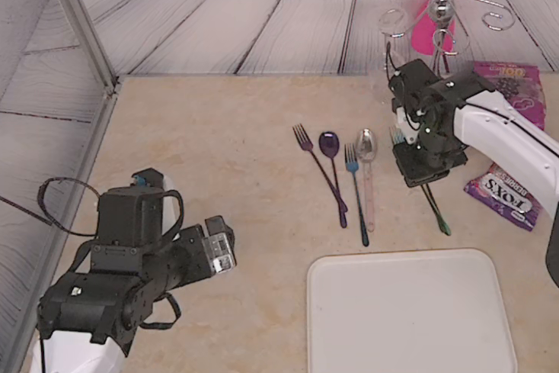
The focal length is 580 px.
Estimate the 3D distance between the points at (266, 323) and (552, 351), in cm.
43.4
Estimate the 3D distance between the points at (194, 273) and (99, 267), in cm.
13.6
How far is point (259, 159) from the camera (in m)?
1.10
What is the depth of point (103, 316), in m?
0.50
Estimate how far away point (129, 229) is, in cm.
56.8
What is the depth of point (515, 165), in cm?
64.0
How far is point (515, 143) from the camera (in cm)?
64.0
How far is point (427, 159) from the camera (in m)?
0.84
